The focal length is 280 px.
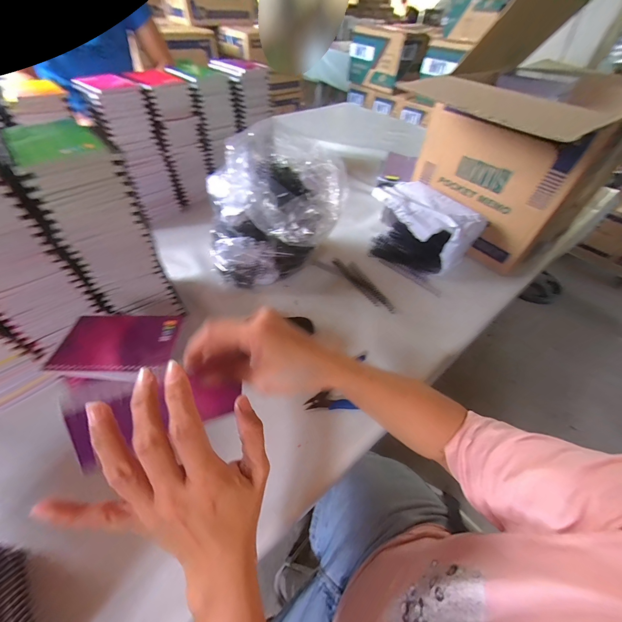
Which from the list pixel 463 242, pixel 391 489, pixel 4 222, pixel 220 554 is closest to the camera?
pixel 220 554

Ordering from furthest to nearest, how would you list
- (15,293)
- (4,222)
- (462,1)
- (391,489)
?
(462,1) > (391,489) > (15,293) > (4,222)

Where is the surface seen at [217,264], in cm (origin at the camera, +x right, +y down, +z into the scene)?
(-18.2, -9.0, 54.1)

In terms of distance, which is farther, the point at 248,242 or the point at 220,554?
the point at 248,242

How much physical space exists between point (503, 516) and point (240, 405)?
248 mm

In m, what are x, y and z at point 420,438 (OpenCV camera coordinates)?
(0.119, 0.137, 0.300)

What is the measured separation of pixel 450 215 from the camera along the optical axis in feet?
1.69

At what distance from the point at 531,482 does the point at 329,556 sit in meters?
0.34

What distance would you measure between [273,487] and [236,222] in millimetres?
394

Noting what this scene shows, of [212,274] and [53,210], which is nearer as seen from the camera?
[53,210]

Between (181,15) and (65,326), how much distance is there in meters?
1.84

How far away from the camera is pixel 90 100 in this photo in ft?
1.73

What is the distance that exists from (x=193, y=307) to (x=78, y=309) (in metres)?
0.17

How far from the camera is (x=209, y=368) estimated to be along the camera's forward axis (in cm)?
23.9

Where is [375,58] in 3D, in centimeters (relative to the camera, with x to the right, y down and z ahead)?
(38.5, -151.2, 166.4)

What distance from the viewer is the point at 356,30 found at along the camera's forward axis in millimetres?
1652

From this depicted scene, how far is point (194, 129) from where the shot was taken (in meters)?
0.66

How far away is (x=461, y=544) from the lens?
0.27m

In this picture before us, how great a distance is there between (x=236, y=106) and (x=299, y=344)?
708mm

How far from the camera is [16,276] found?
0.32m

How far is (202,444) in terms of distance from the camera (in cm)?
17.8

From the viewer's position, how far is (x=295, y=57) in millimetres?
1624
